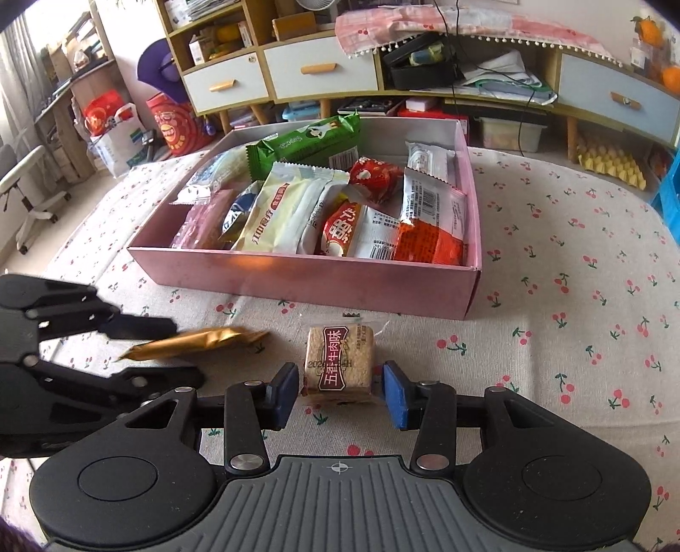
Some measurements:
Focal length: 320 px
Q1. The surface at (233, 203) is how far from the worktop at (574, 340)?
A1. 25.7 centimetres

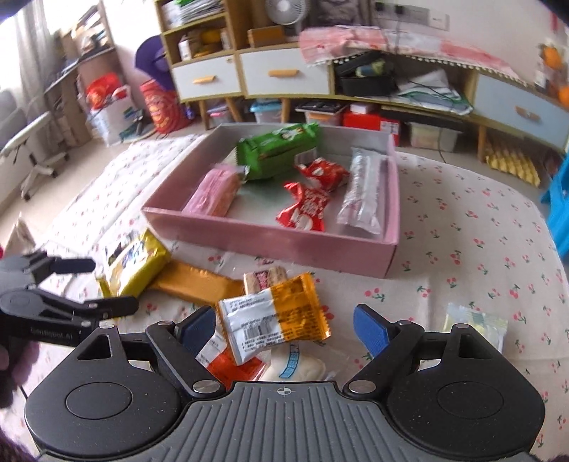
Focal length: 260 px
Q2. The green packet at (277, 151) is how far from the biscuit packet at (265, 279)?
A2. 15.8 centimetres

